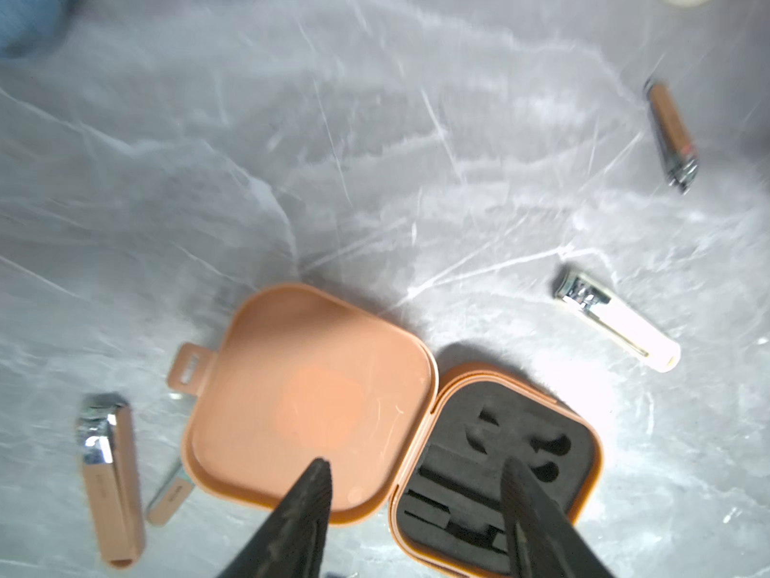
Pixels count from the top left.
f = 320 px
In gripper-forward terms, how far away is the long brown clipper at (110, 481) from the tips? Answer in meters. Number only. 0.046
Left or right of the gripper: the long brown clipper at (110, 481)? left
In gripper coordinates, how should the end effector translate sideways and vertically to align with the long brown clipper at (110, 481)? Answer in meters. 0.163 to the left and 0.071 down
